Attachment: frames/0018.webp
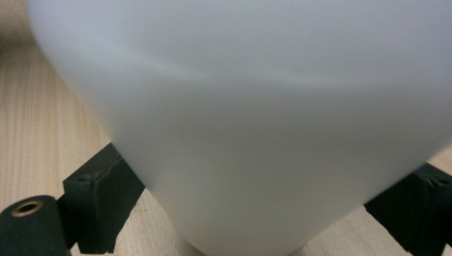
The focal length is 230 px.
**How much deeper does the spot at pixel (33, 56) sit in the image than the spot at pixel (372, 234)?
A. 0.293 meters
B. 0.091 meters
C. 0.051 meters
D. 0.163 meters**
B

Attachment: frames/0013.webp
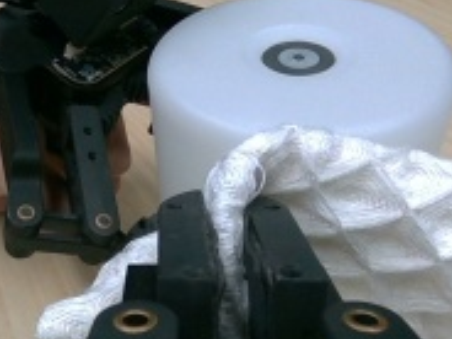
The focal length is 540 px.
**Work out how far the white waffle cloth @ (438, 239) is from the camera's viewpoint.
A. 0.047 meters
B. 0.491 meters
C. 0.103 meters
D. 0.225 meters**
C

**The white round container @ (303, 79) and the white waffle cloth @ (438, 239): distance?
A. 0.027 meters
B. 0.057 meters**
B

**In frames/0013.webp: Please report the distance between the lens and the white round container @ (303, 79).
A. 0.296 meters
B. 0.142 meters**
B

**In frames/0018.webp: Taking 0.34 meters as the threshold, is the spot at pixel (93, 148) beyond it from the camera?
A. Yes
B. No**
B

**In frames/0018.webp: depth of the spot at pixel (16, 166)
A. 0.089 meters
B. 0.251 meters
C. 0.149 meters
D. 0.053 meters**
C

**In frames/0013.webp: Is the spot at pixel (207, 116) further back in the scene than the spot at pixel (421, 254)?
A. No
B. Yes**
B

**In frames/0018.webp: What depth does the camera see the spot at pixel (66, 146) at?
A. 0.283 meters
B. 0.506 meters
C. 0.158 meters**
C

